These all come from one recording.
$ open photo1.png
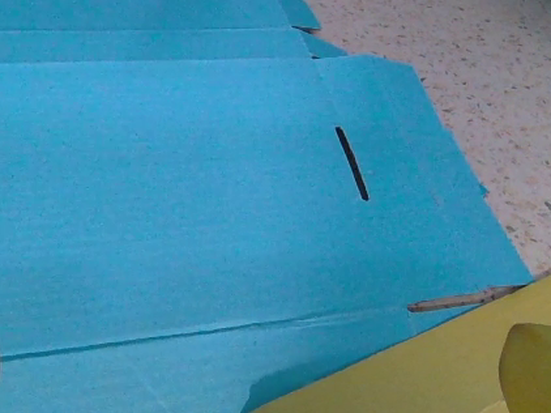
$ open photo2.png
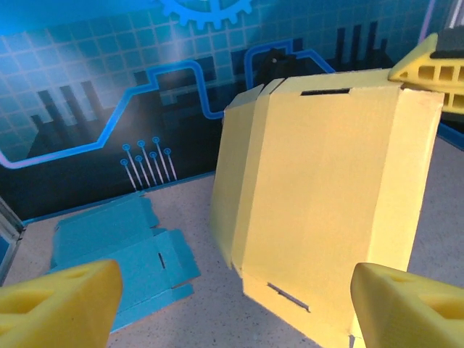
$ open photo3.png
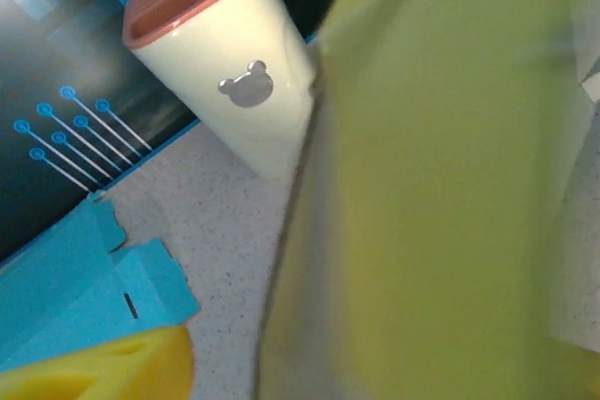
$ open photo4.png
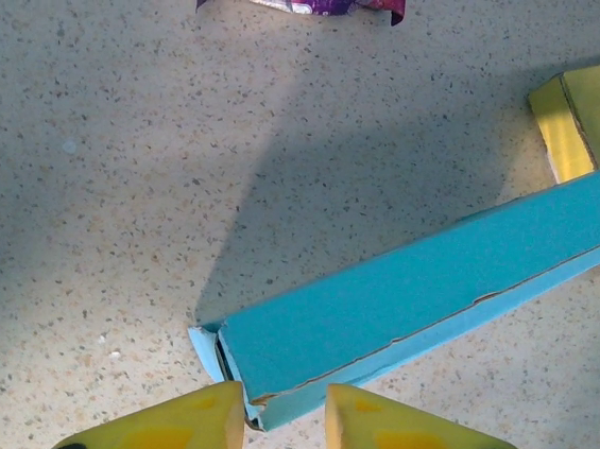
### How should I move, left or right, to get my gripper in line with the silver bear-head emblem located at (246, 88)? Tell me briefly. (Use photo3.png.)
Pretty sure it's left.

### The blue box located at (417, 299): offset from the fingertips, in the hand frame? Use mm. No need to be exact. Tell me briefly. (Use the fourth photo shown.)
That's 38 millimeters right, 8 millimeters up and 33 millimeters forward.

